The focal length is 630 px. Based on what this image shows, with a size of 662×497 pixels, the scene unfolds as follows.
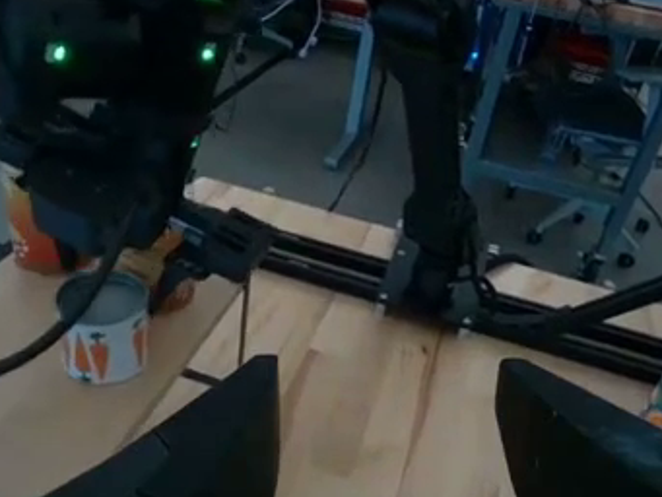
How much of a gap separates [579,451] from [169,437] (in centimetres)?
5.0

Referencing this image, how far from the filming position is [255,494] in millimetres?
84

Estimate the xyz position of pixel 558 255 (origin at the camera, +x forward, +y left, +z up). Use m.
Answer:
(2.611, -0.951, -0.030)

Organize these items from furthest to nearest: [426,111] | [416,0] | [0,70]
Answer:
1. [426,111]
2. [416,0]
3. [0,70]

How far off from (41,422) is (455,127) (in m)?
0.43

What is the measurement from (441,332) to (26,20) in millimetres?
615

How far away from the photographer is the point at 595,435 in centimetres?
7.4

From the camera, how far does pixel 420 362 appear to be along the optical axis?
73.5 cm

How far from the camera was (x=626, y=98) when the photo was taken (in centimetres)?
274.6

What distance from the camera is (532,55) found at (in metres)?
2.76

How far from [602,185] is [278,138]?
1.59 m

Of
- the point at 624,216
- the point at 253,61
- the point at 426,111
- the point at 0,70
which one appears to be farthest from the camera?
the point at 253,61

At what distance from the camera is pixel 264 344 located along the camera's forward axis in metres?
0.72

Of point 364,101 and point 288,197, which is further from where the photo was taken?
point 364,101

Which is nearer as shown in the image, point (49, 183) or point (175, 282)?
point (49, 183)

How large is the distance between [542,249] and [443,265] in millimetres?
2021

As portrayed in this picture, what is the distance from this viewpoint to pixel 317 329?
0.76m

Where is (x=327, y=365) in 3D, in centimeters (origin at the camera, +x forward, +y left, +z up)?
(70.8, 0.4, -13.3)

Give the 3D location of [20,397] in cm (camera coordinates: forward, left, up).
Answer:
(42.8, 21.3, -10.2)

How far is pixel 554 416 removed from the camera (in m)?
0.08

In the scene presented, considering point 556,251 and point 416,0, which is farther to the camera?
point 556,251

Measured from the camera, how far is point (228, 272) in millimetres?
386

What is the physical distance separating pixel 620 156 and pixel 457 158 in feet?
7.04
